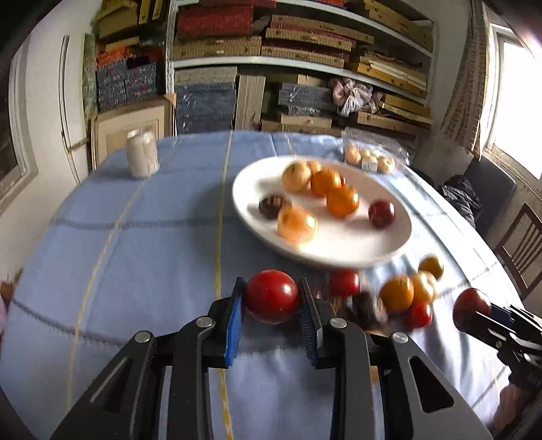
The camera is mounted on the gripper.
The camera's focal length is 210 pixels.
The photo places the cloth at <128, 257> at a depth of 20.4 cm.
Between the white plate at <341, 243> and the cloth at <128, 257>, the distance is 25.9 cm.
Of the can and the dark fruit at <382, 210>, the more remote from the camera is the can.
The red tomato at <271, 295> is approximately 3.0 cm in width.
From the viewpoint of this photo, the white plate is 24.4 cm away.
